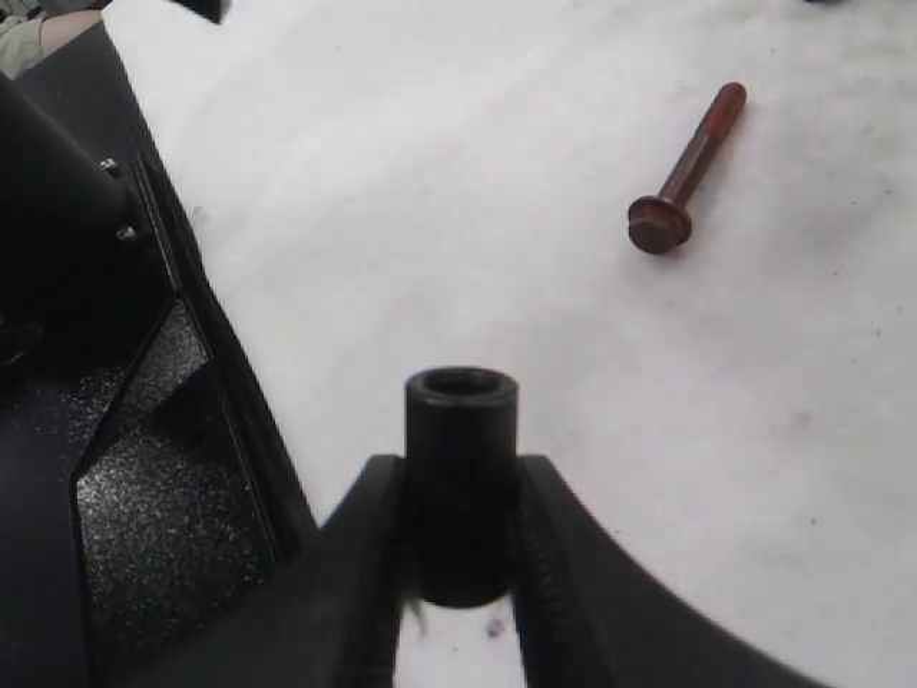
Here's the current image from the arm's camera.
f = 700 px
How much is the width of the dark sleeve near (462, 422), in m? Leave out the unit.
0.017
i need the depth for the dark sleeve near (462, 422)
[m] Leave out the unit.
0.102
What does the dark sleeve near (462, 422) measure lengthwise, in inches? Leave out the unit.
1.4
